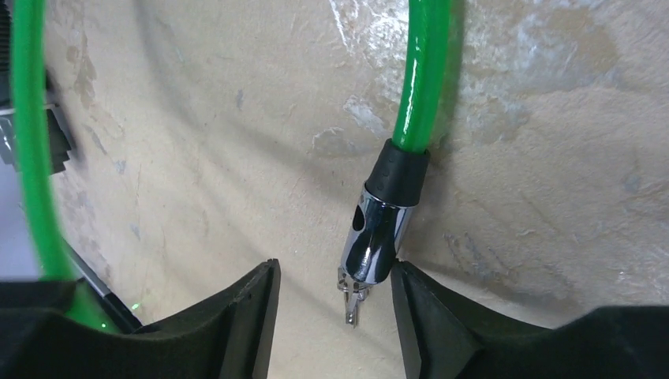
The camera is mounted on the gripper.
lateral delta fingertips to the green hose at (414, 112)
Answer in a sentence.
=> Compared with the fingertips, the green hose at (414, 112) sits off to the side by 2.7 cm to the right.
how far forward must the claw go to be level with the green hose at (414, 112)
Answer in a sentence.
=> The approach depth from the fingertips to the green hose at (414, 112) is about 1.6 cm.
